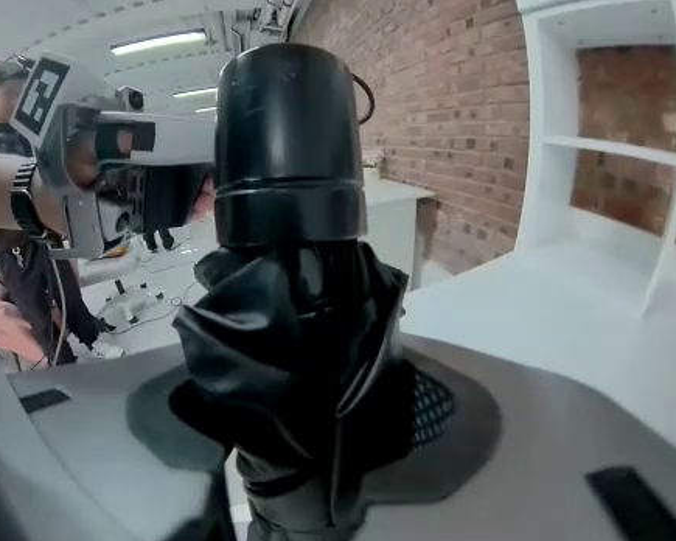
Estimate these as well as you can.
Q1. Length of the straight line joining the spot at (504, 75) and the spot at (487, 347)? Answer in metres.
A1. 0.824 m

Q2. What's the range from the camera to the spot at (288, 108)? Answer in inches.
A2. 2.4 in

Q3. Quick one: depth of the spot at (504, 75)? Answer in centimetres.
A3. 50.8 cm

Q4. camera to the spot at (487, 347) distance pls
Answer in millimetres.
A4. 283 mm

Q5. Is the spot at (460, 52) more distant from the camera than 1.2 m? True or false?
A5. false

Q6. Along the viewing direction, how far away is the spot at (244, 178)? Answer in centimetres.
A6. 7.1 cm

